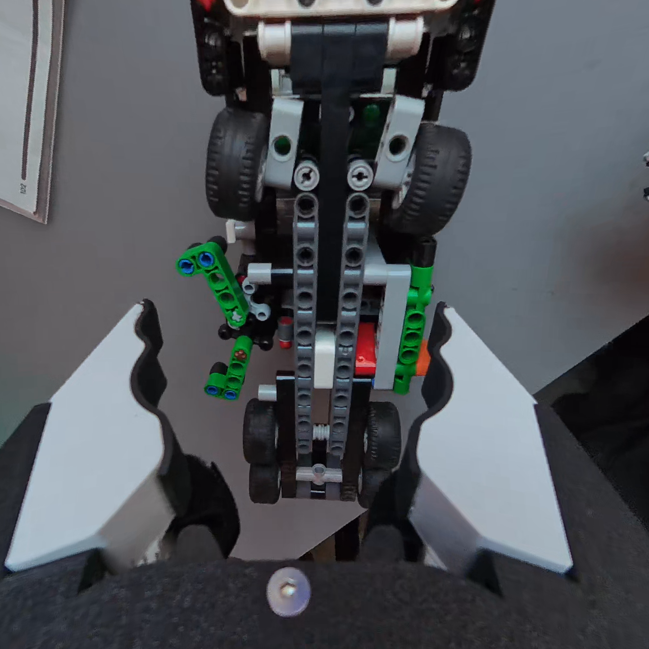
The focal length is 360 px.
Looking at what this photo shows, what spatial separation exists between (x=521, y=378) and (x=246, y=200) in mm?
234

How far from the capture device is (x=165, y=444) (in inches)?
2.82

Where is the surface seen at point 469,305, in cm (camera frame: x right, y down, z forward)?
(8.7, -1.1, 23.2)

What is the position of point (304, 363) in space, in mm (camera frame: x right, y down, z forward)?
(-9, 16, 142)

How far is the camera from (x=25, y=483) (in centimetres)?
6.2

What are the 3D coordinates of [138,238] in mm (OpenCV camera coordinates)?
(-109, -49, 202)

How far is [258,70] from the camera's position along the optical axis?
10.6cm

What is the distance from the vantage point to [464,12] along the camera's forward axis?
0.094 m

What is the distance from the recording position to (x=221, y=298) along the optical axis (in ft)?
0.432

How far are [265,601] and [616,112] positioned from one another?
0.238m

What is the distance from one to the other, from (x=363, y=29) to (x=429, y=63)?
2.5 centimetres

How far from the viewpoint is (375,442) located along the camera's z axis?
0.156 meters

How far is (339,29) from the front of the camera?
0.092m

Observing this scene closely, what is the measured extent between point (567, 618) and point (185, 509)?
2.63 inches

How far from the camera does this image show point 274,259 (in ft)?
0.436

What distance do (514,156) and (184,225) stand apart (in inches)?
6.83

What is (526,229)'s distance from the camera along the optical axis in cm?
21.0

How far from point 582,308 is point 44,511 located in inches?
10.78
